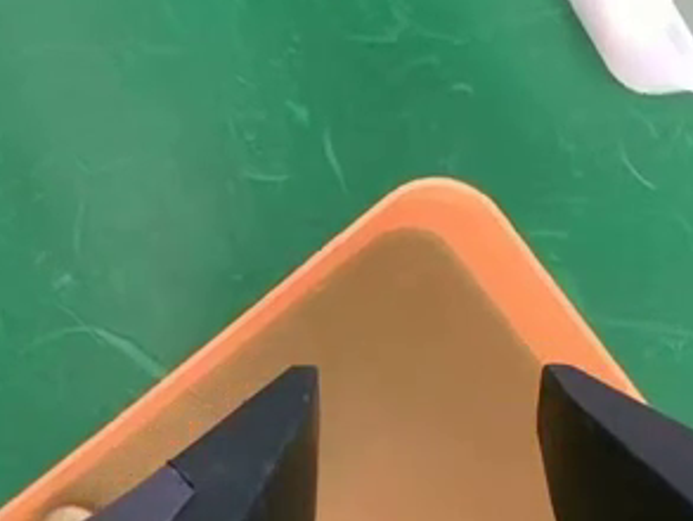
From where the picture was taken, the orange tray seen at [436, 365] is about 252 mm away.
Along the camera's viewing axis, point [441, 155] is 260 mm out.
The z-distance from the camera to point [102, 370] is 259 mm.
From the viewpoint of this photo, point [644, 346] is 262 mm away.
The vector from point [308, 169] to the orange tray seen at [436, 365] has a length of 77 mm.
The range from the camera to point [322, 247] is 259 mm.
